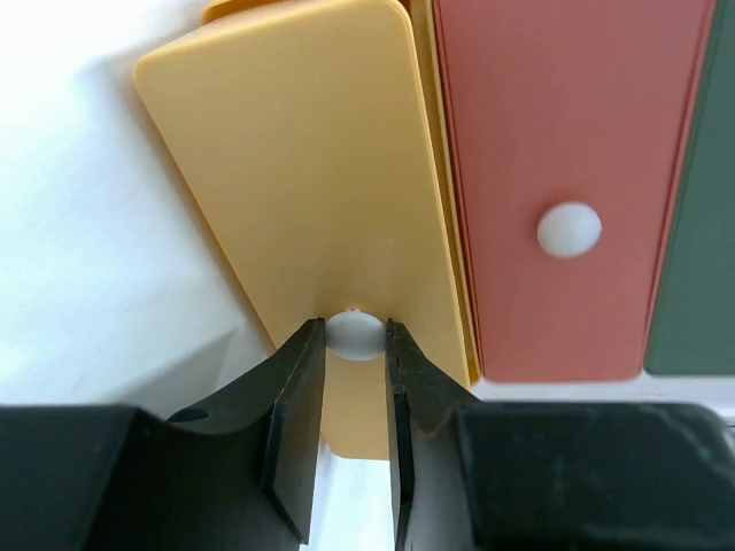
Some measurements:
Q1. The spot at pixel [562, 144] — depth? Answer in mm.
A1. 150 millimeters.

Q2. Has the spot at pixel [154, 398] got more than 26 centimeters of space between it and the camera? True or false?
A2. False.

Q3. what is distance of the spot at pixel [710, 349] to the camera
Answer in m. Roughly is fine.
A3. 0.20 meters.

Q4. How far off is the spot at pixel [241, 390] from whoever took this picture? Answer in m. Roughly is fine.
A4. 0.09 meters.

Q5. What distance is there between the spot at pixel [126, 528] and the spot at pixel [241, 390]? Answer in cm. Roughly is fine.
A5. 5 centimeters.

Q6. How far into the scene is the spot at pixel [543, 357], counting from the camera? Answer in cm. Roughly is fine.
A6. 21 centimeters.

